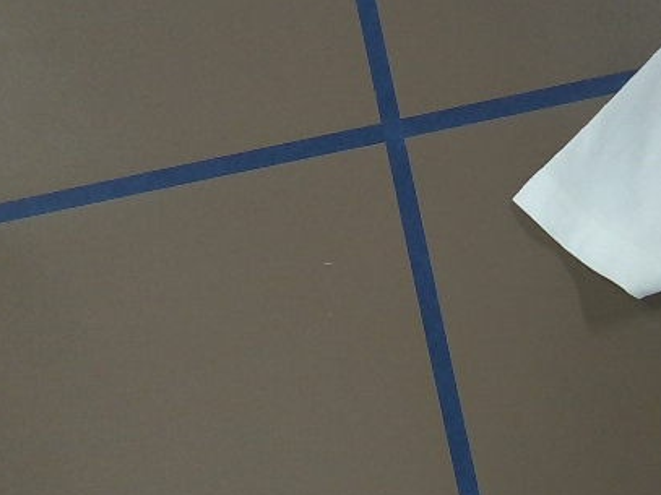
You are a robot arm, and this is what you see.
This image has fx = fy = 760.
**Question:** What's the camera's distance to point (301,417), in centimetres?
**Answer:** 37.9 cm

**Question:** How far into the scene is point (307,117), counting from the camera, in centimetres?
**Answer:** 39.1 cm

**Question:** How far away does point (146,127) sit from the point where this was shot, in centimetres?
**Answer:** 40.0 cm

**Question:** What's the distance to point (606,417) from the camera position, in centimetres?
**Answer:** 36.2 cm

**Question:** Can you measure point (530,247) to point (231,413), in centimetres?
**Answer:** 17.1 cm

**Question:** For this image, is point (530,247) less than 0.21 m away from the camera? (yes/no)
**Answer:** no

